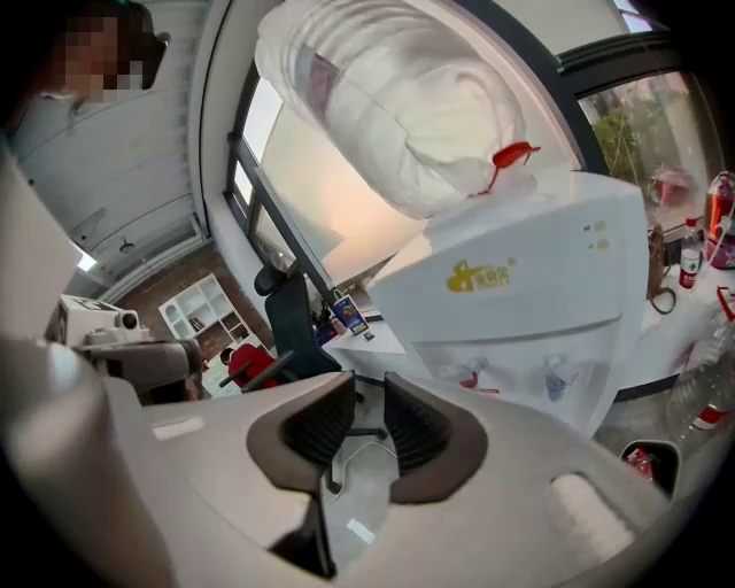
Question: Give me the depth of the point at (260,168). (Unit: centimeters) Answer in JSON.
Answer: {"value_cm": 118.3}

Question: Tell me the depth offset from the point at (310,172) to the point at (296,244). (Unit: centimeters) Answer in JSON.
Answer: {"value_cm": 40.8}

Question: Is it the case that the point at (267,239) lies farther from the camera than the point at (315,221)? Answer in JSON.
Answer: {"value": true}

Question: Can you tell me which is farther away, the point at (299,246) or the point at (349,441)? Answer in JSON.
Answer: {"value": "point at (299,246)"}

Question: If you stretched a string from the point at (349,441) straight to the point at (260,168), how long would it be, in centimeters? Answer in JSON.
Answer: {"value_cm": 217.5}

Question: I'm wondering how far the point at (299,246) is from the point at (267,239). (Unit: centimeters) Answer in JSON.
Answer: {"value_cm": 83.0}

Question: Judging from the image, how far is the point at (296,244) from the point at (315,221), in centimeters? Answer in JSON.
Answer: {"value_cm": 30.2}

